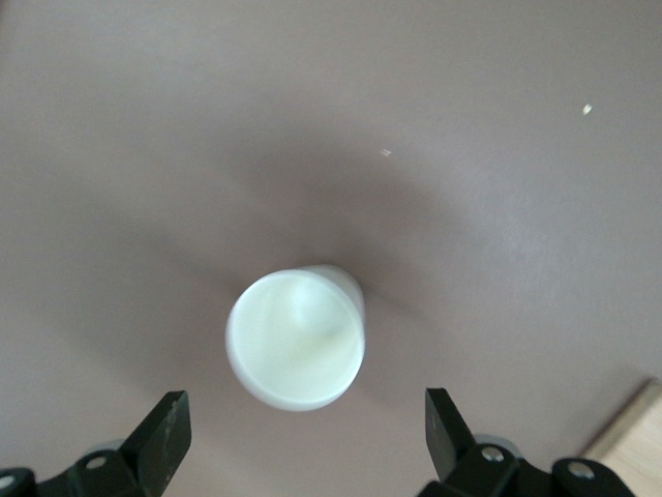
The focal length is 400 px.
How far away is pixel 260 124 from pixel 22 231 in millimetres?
233

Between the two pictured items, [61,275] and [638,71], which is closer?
[638,71]

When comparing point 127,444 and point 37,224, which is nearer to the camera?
point 127,444

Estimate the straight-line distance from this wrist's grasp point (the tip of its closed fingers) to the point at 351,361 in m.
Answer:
0.057

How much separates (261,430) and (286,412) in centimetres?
2.7

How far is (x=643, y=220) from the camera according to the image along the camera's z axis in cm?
24.7

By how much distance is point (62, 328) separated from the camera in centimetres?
34.4

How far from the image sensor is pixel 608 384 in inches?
10.33

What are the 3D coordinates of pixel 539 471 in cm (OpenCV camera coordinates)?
(5.4, 5.8, 10.3)

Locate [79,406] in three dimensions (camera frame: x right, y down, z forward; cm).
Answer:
(-22.5, 13.8, 35.0)

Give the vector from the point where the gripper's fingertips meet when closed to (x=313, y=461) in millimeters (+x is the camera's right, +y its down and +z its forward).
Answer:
(-5, 106, 148)

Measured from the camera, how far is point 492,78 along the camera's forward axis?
10.03 inches

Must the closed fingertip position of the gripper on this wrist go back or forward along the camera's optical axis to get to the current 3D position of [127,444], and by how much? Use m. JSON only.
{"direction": "back", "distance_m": 0.050}

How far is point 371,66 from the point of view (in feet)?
0.880

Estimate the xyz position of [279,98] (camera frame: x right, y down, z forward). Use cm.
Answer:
(-3.8, -10.7, 28.3)

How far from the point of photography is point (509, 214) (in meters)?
0.263

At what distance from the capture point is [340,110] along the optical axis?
0.905 feet

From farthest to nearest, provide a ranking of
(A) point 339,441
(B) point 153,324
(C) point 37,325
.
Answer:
(C) point 37,325, (B) point 153,324, (A) point 339,441

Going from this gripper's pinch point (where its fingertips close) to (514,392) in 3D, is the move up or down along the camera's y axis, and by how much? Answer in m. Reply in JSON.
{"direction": "down", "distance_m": 0.039}

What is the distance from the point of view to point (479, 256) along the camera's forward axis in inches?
10.60

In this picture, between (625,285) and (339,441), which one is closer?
(625,285)

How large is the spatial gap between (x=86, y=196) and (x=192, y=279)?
0.113 meters

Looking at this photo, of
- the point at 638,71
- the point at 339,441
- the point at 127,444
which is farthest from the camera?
the point at 339,441

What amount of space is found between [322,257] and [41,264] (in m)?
0.247

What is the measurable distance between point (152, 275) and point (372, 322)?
0.588 feet

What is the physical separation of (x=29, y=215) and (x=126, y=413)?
0.617ft

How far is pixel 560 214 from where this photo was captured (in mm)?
256
